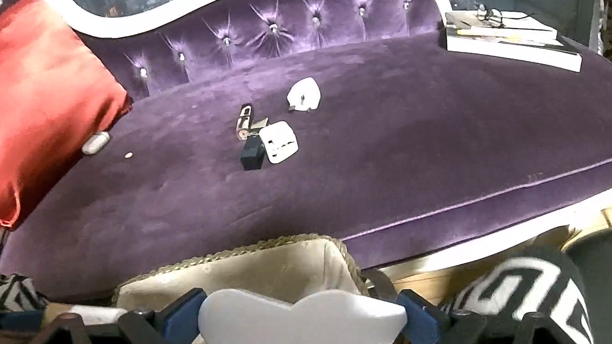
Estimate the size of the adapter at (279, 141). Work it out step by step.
Real span ≈ 4.2 cm
Edge pixels: (273, 123), (286, 159)
Span in pixels = √((286 - 273)² + (159 - 123)²) = 38 px
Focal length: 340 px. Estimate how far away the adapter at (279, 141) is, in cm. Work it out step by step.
Distance = focal length · real span / span in pixels = 340 · 4.2 / 38 = 37.6 cm
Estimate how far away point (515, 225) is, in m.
0.371
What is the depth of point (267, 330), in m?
0.113
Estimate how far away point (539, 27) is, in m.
0.485
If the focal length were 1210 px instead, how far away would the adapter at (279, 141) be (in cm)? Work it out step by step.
Distance = focal length · real span / span in pixels = 1210 · 4.2 / 38 = 133.7 cm
